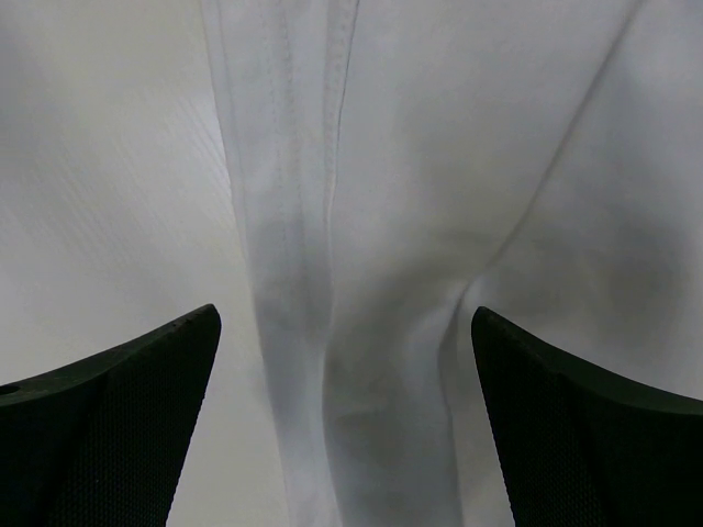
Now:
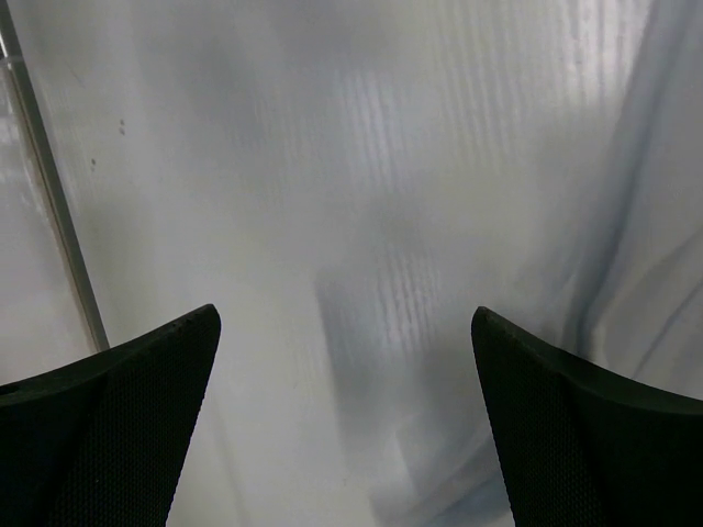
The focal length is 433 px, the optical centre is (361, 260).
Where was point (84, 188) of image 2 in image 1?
out of view
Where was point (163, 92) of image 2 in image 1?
out of view
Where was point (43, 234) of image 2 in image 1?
out of view
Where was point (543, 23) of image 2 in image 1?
out of view
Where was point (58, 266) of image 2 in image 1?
out of view
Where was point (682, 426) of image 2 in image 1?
on the gripper
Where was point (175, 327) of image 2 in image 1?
on the gripper
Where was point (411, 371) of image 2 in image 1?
hidden
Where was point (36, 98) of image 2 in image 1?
out of view
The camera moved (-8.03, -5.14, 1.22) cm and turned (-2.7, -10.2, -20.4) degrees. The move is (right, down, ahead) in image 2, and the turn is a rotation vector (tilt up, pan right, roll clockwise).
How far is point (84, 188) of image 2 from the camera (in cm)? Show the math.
Same point in image 1: out of view, so can't triangulate
Estimated depth ~ 28.2 cm
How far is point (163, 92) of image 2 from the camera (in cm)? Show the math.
Same point in image 1: out of view, so can't triangulate
Estimated depth ~ 22.4 cm
